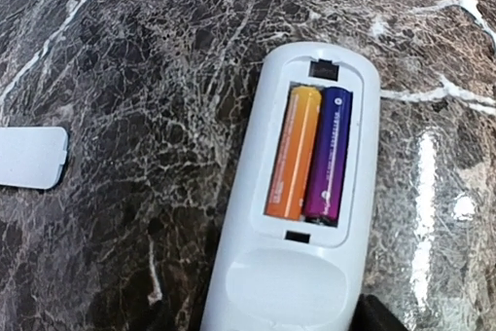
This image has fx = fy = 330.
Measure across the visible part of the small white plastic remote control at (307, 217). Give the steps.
Physical span ≈ 4.3 cm
Opposite edges: (229, 199), (368, 231)
Apparent span = √((368 − 229)² + (231 − 199)²) = 143 px
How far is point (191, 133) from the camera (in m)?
0.12
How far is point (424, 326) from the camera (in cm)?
9.2
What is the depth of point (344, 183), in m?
0.10
